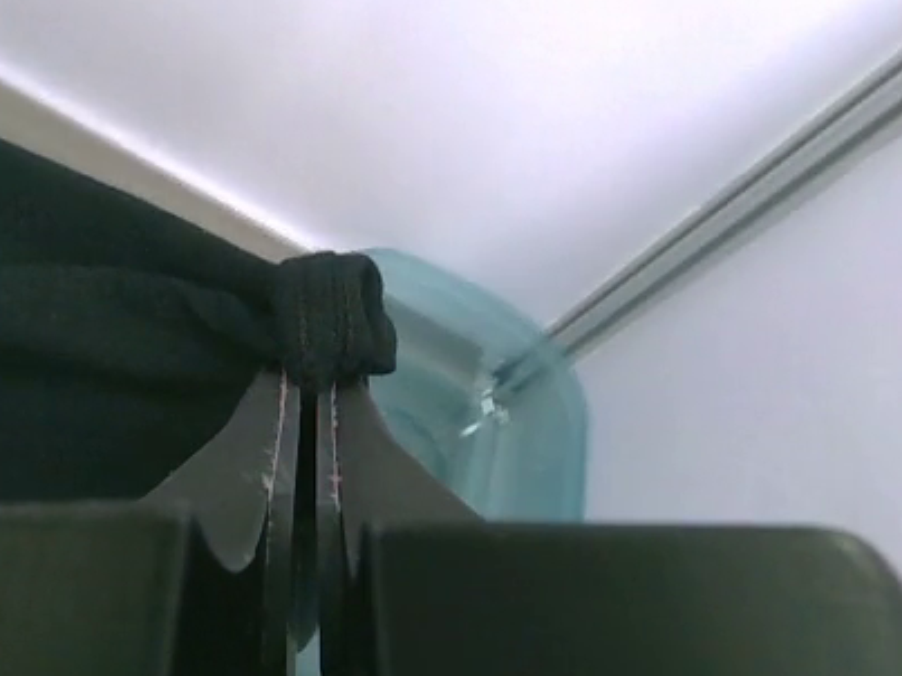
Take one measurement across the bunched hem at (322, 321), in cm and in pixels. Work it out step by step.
Real span ≈ 1.8 cm
Edges: (278, 329), (387, 311)
Apparent span = sqrt((387 - 278)^2 + (329 - 311)^2) = 110 px
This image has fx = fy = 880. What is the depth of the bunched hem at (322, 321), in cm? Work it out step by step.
Distance = focal length * real span / apparent span = 880 * 1.8 / 110 = 14.4 cm
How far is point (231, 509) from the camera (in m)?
0.09
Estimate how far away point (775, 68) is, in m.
0.58
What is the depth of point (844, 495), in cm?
45.8
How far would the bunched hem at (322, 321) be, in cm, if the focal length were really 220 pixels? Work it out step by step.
Distance = focal length * real span / apparent span = 220 * 1.8 / 110 = 3.6 cm
